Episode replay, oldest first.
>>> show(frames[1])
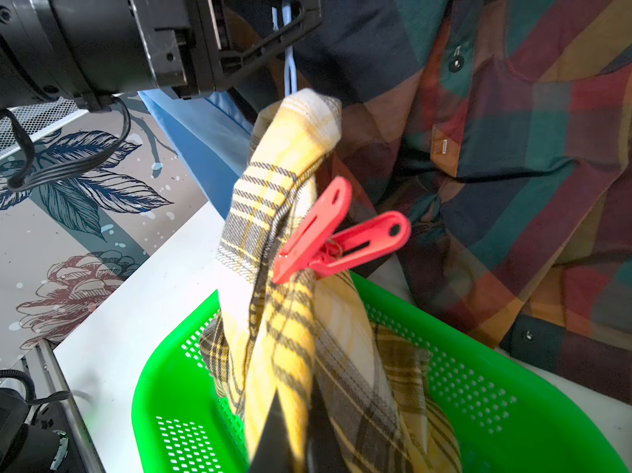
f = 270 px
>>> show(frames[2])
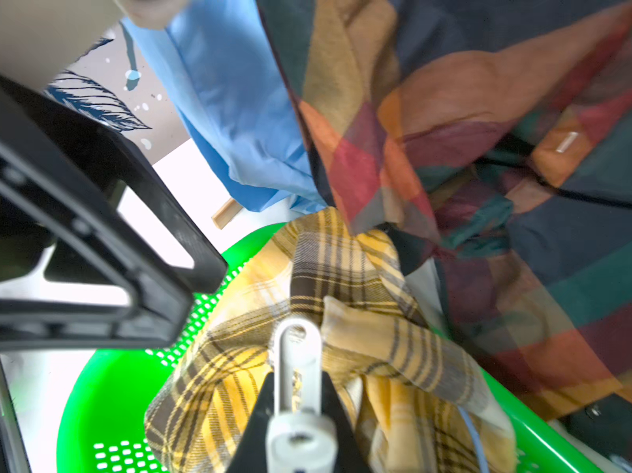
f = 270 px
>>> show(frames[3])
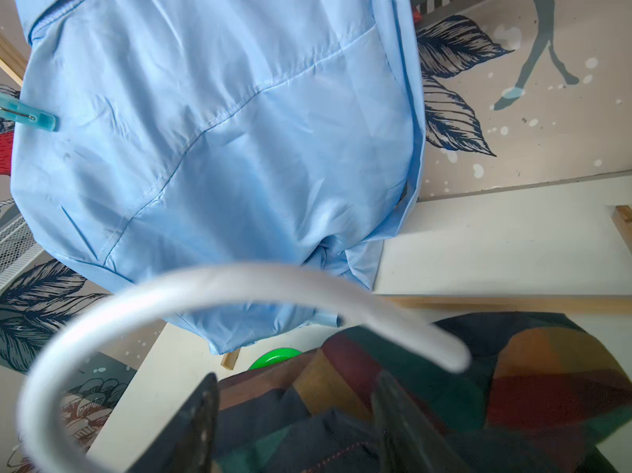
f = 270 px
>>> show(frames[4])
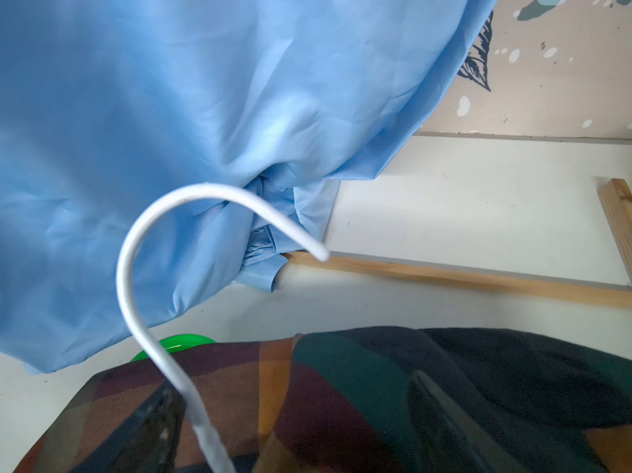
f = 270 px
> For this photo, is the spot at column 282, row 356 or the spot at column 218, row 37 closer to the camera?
the spot at column 218, row 37
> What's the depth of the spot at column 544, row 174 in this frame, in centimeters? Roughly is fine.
38 centimetres
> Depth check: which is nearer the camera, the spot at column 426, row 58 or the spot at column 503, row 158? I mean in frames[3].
the spot at column 426, row 58
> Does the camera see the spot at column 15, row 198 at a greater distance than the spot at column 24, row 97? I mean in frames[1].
yes
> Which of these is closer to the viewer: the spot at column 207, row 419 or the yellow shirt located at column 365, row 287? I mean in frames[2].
the spot at column 207, row 419
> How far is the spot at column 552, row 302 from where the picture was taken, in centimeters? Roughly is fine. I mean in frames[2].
24 centimetres
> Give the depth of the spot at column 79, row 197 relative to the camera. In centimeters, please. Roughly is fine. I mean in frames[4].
15 centimetres
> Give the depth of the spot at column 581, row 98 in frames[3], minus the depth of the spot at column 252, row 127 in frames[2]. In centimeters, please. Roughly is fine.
18 centimetres
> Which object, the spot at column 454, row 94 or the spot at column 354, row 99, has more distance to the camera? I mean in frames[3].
the spot at column 454, row 94
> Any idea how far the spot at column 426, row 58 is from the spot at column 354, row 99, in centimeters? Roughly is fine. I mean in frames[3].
26 centimetres
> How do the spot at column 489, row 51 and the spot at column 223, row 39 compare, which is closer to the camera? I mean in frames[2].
the spot at column 489, row 51
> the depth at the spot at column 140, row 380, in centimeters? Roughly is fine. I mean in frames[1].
30 centimetres
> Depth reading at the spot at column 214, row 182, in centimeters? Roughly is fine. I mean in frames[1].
34 centimetres
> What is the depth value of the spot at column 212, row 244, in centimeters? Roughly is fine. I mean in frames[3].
30 centimetres
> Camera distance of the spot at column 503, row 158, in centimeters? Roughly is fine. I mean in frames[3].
52 centimetres
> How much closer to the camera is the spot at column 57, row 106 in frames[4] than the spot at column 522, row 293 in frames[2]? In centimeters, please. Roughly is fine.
14 centimetres
